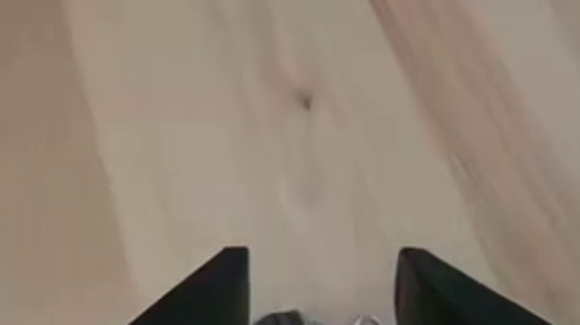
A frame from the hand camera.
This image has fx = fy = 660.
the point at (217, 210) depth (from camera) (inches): 7.4
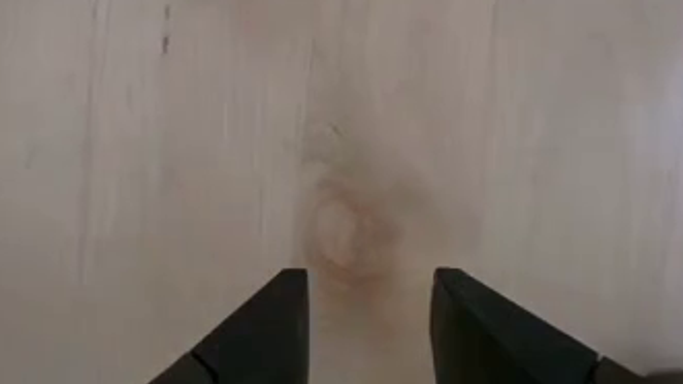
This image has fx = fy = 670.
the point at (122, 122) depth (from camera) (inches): 5.9
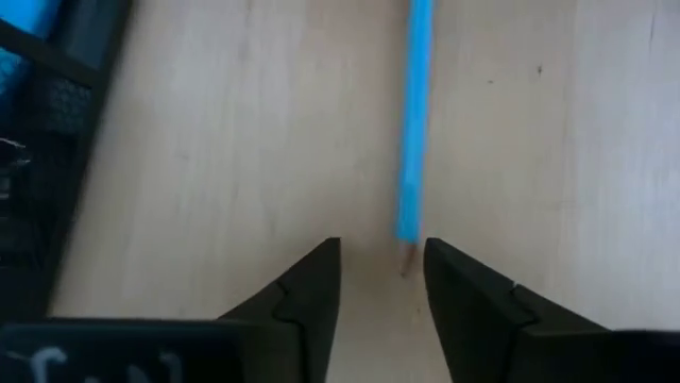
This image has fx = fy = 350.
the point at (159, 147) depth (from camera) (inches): 4.5
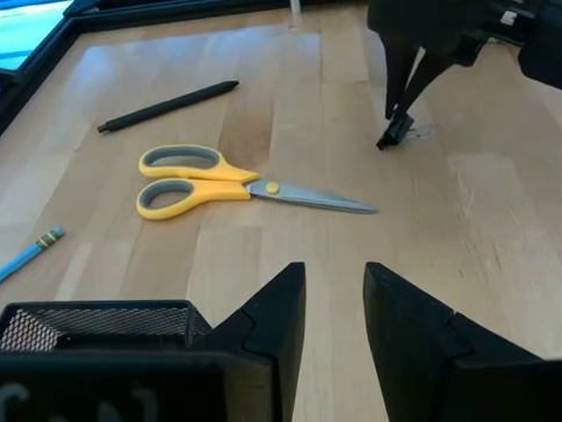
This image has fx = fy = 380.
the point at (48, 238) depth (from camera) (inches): 11.7
